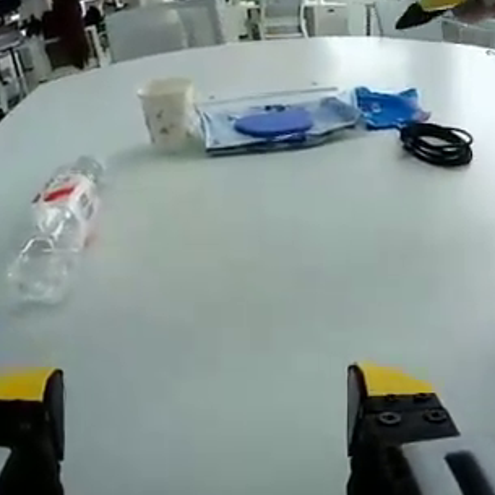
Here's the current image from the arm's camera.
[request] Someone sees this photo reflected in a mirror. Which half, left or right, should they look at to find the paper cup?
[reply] right
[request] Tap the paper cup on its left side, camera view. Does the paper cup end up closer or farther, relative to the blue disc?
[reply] closer
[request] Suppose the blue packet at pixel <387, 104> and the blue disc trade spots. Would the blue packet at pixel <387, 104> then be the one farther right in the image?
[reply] no
